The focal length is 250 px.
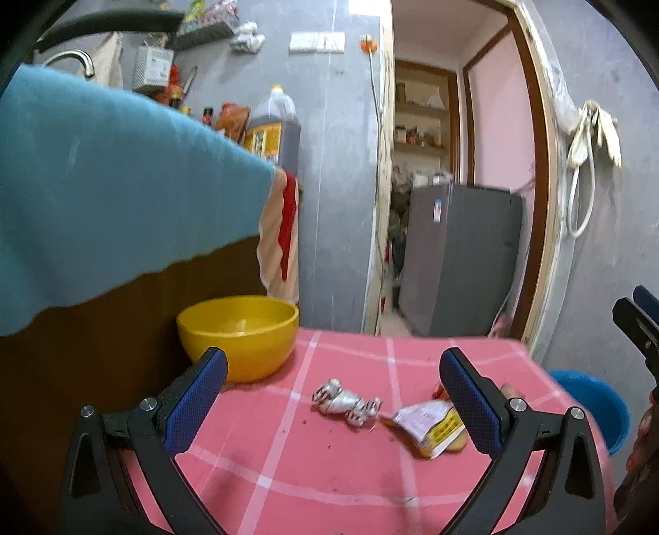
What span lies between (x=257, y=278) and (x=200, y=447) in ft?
1.03

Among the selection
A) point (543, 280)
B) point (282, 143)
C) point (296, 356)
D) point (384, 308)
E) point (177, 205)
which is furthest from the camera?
point (384, 308)

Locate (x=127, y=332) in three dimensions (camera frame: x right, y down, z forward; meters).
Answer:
(-0.145, 0.039, 0.134)

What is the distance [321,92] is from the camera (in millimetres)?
591

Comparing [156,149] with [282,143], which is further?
[282,143]

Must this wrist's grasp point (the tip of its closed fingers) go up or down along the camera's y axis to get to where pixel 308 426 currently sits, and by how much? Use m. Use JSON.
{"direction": "down", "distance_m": 0.096}

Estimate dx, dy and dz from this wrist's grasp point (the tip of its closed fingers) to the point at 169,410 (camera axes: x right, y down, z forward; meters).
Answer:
(-0.051, 0.007, -0.071)

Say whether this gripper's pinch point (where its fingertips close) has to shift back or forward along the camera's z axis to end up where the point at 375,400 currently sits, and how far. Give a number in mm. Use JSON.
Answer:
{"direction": "forward", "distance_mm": 75}

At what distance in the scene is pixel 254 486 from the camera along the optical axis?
0.12m

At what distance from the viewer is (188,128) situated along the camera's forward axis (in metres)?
0.13

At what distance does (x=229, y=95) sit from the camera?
591 millimetres

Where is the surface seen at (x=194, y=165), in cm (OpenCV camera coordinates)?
(-10.0, -8.2, 15.3)

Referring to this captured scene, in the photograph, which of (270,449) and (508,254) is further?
(508,254)

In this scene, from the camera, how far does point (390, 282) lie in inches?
66.48

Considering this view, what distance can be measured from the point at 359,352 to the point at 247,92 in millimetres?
774

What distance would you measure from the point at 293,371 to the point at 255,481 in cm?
14.5

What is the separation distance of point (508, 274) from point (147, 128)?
1448 millimetres

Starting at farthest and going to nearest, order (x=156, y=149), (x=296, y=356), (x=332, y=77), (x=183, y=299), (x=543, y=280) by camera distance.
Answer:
(x=543, y=280) → (x=332, y=77) → (x=296, y=356) → (x=183, y=299) → (x=156, y=149)

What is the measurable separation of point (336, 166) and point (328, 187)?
6.3 cm

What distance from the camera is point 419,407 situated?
204 millimetres

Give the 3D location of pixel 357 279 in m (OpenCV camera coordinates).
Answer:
(0.077, 0.005, 0.740)

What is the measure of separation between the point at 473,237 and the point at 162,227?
121.2 cm

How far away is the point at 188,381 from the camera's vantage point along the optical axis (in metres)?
0.08

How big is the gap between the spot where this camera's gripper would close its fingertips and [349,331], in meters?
0.67

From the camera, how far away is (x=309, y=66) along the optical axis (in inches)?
22.21

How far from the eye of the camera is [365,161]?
64.9 cm

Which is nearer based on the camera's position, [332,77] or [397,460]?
[397,460]
